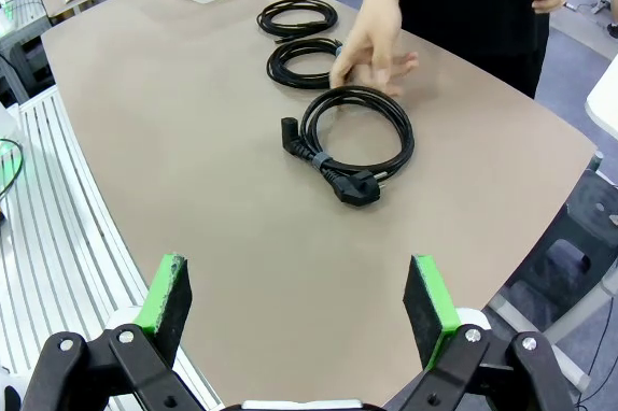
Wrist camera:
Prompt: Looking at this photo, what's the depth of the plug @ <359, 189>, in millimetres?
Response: Approximately 407 mm.

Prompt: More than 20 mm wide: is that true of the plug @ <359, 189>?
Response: yes

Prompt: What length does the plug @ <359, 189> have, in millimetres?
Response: Probably 48 mm.

